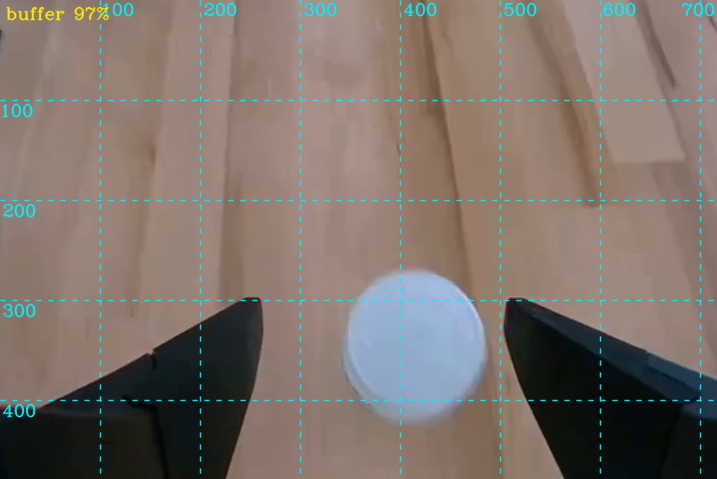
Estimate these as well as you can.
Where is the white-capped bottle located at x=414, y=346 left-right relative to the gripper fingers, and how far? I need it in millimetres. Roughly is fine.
Maybe 10 millimetres to the right.
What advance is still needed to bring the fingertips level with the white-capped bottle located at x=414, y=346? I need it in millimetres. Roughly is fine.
Around 18 millimetres to go.
